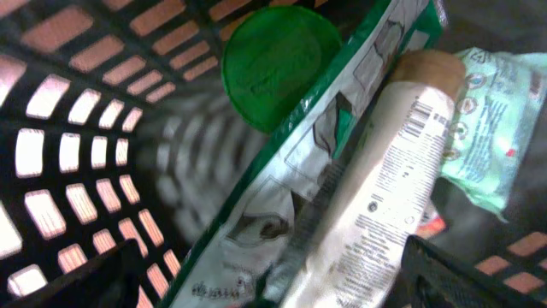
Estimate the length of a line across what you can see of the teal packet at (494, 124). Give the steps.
Actual size: about 11.4 cm
Edges: (482, 207), (505, 53)
Apparent size = sqrt((505 - 482)^2 + (207 - 53)^2) = 156 px
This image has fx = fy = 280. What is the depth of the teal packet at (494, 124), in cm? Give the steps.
Distance = focal length * actual size / apparent size = 280 * 11.4 / 156 = 20.5 cm
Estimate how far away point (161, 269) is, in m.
0.19
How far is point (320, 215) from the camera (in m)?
0.18
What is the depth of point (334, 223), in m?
0.17
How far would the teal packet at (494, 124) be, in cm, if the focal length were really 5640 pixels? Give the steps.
Distance = focal length * actual size / apparent size = 5640 * 11.4 / 156 = 412.2 cm
